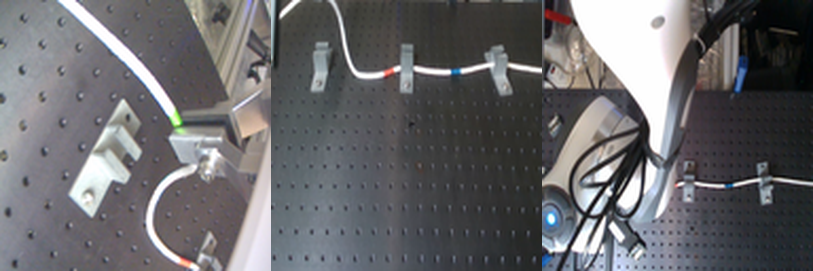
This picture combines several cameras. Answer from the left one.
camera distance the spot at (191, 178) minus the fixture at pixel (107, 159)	10.4 cm.
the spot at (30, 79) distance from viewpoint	17.4 cm.
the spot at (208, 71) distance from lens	31.4 cm.
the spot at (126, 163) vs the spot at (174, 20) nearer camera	The spot at (126, 163).
